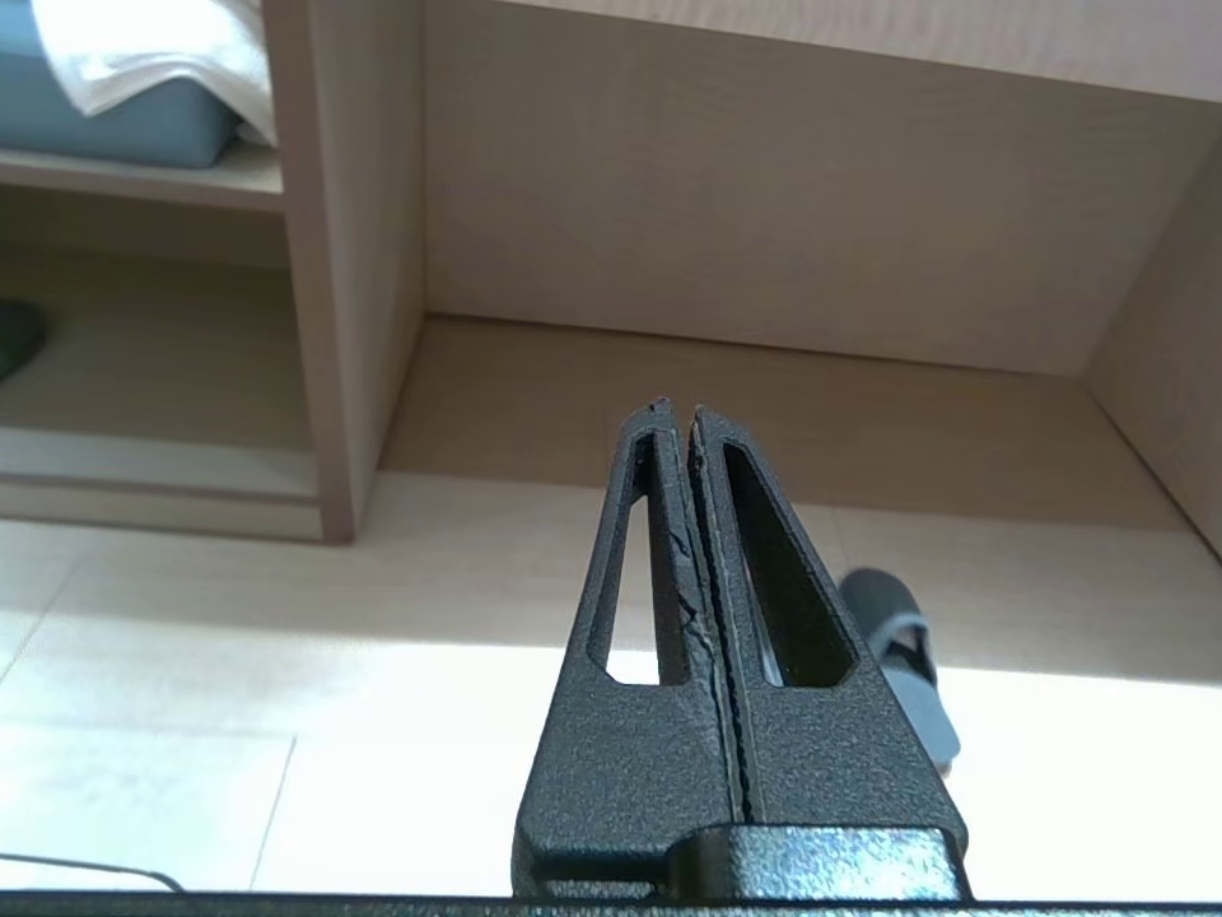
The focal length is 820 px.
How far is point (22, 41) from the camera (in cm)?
65.0
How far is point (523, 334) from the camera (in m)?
1.344
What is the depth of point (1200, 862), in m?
0.800
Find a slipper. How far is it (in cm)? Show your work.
Location: (878, 600)
Edges: (861, 568), (959, 746)
Size in pixels = √((959 - 861)² + (746 - 568)²) = 203 px
True size ≈ 22.9 cm
Distance = focal length · true size / size in pixels = 820 · 22.9 / 203 = 92.5 cm
